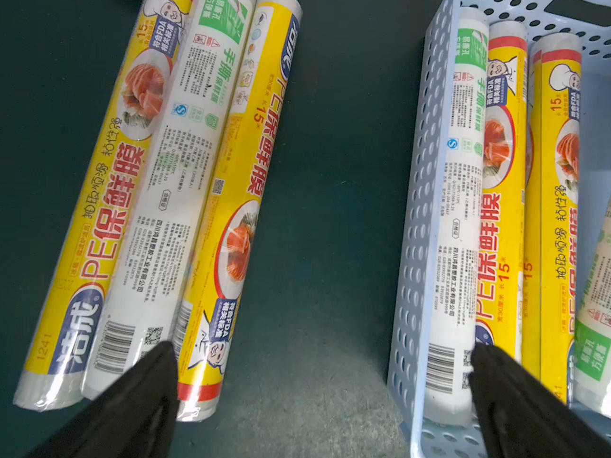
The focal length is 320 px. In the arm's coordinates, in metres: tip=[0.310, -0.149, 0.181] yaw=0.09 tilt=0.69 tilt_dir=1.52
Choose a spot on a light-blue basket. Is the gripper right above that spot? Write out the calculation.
Light-blue basket: at (420, 202)
Spot straight below the gripper: (306, 296)
Gap right in the image: about 0.081 m
Gap up in the image: about 0.066 m
Image right, in the arm's axes = (cos(yaw), sin(yaw)) = (cos(0.09), sin(0.09)) = (0.996, 0.090)
Image up, in the arm's axes = (-sin(yaw), cos(yaw)) = (-0.090, 0.996)
Move = gap right * image right + gap up * image up = 0.081 * (0.996, 0.090) + 0.066 * (-0.090, 0.996) = (0.075, 0.073) m
Target = tip + move = (0.310, -0.149) + (0.075, 0.073) = (0.385, -0.076) m
Distance to move = sqrt(0.075^2 + 0.073^2) = 0.105 m
Lined up (within 0.02 m)? 0.105 >= 0.02, so no
